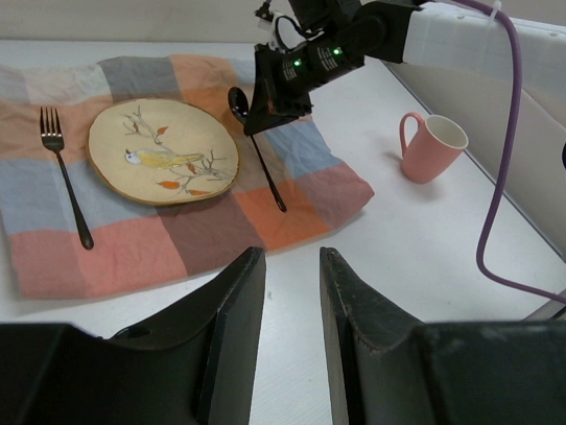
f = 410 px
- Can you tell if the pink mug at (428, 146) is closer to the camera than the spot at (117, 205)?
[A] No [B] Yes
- [A] No
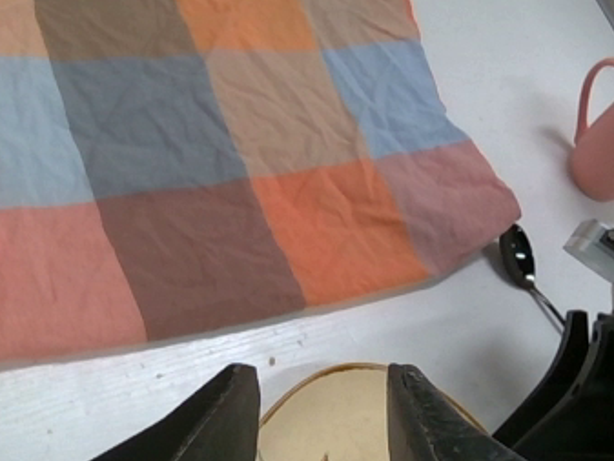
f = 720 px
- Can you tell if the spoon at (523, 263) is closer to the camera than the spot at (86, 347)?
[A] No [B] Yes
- [A] No
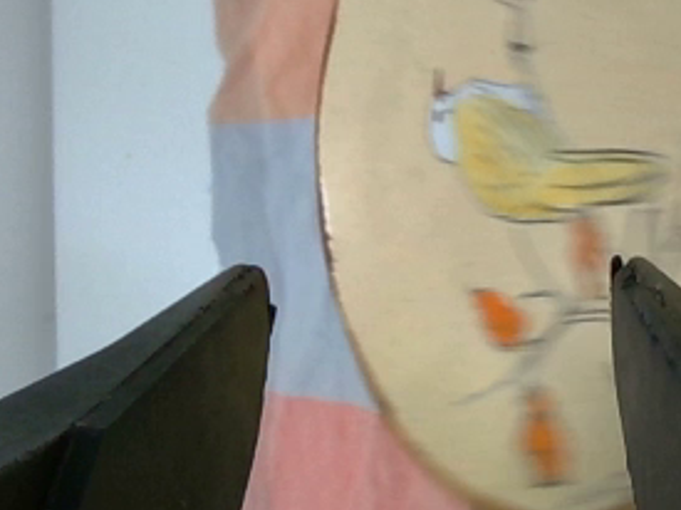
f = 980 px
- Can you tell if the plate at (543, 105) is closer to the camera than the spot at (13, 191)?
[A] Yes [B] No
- [A] Yes
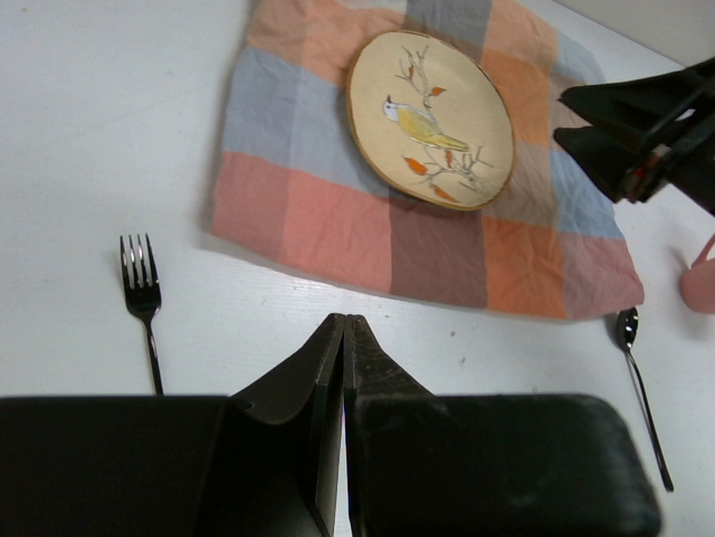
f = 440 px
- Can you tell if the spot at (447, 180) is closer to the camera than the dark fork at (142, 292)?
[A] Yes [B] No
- [B] No
